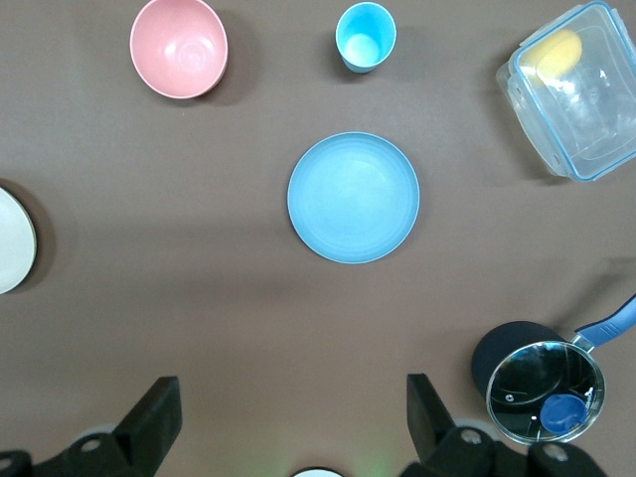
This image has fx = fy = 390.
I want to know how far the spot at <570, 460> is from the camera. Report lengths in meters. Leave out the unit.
0.091

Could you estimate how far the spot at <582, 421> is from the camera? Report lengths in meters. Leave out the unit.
0.540

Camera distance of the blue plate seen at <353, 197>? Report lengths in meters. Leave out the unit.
0.608

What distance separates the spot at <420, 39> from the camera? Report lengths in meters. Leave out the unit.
0.559

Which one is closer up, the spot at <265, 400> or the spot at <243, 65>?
spot at <243, 65>

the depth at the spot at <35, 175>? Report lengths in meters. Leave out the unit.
0.625

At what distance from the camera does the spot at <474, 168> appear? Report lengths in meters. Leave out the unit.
0.592

